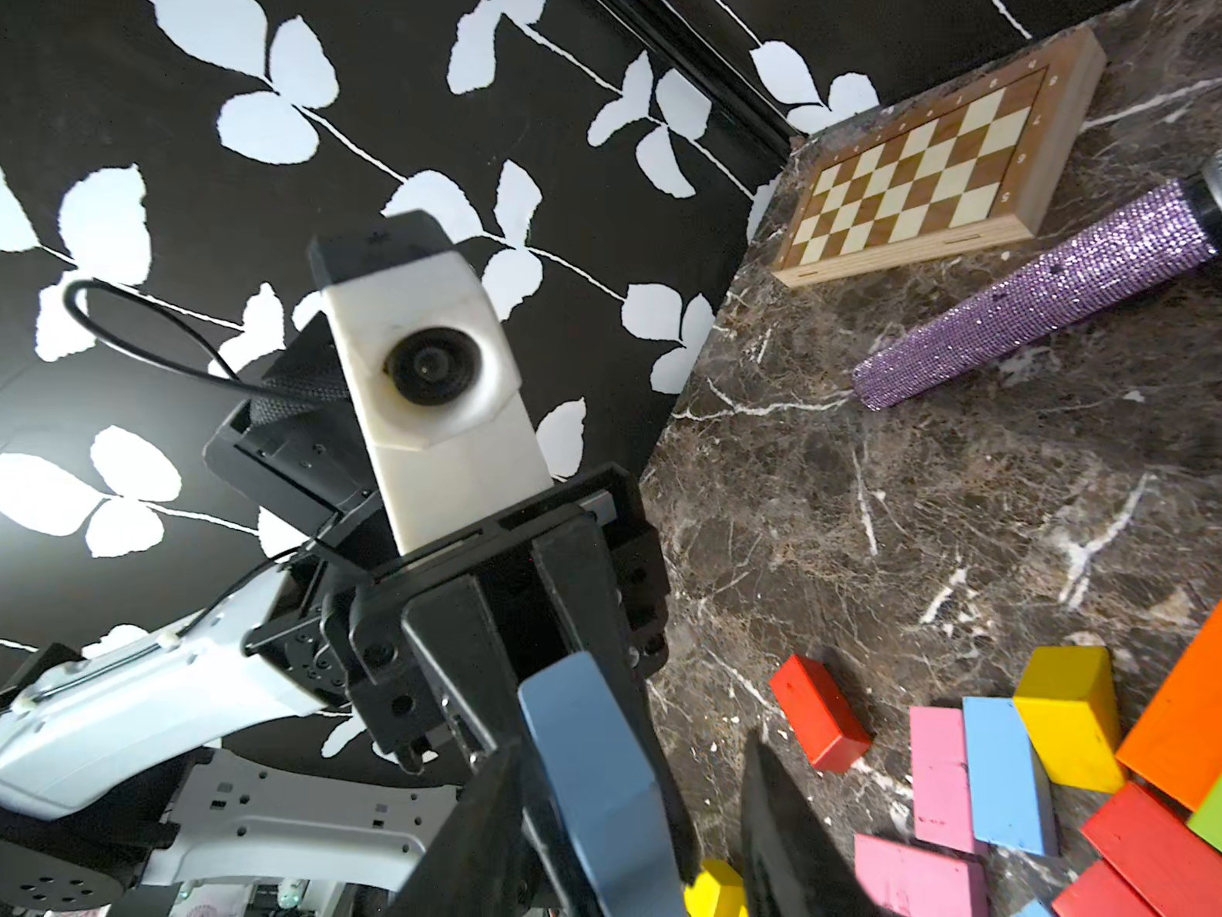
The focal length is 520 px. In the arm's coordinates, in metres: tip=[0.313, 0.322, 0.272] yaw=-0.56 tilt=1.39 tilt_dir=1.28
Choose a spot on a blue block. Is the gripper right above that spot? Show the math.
Blue block: at (1007, 780)
Going straight down, the gripper lands at: (625, 763)
Gap right in the image ≈ -0.031 m (measured parallel to the ground, though from here the point appears right of the landing spot)
Gap up in the image ≈ 0.044 m (measured parallel to the ground, though from here the point appears below the landing spot)
Image right, in the arm's axes = (cos(yaw), sin(yaw)) = (cos(-0.56), sin(-0.56)) = (0.847, -0.531)
Image up, in the arm's axes = (-sin(yaw), cos(yaw)) = (0.531, 0.847)
Move = gap right × image right + gap up × image up = -0.031 × (0.847, -0.531) + 0.044 × (0.531, 0.847) = (-0.003, 0.054) m
Goal = tip + move = (0.313, 0.322) + (-0.003, 0.054) = (0.310, 0.376) m
Length of the move = √((-0.003)² + 0.054²) = 0.054 m
Lined up (within 0.02 m)? 0.054 ≥ 0.02, so no
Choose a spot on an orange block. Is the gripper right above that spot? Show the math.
Orange block: at (832, 735)
Going straight down, the gripper lands at: (625, 763)
Gap right in the image ≈ -0.108 m (measured parallel to the ground, though from here the point appears right of the landing spot)
Gap up in the image ≈ 0.081 m
Image right, in the arm's axes = (cos(yaw), sin(yaw)) = (cos(-0.56), sin(-0.56)) = (0.847, -0.531)
Image up, in the arm's axes = (-sin(yaw), cos(yaw)) = (0.531, 0.847)
Move = gap right × image right + gap up × image up = -0.108 × (0.847, -0.531) + 0.081 × (0.531, 0.847) = (-0.048, 0.126) m
Goal = tip + move = (0.313, 0.322) + (-0.048, 0.126) = (0.265, 0.448) m
Length of the move = √((-0.048)² + 0.126²) = 0.135 m
Lined up (within 0.02 m)? 0.135 ≥ 0.02, so no
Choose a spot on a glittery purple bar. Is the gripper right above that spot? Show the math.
Glittery purple bar: at (1140, 247)
Going straight down, the gripper lands at: (625, 763)
Gap right in the image ≈ 0.140 m
Gap up in the image ≈ 0.221 m
Image right, in the arm's axes = (cos(yaw), sin(yaw)) = (cos(-0.56), sin(-0.56)) = (0.847, -0.531)
Image up, in the arm's axes = (-sin(yaw), cos(yaw)) = (0.531, 0.847)
Move = gap right × image right + gap up × image up = 0.140 × (0.847, -0.531) + 0.221 × (0.531, 0.847) = (0.236, 0.113) m
Goal = tip + move = (0.313, 0.322) + (0.236, 0.113) = (0.549, 0.435) m
Length of the move = √(0.236² + 0.113²) = 0.262 m
Lined up (within 0.02 m)? 0.262 ≥ 0.02, so no
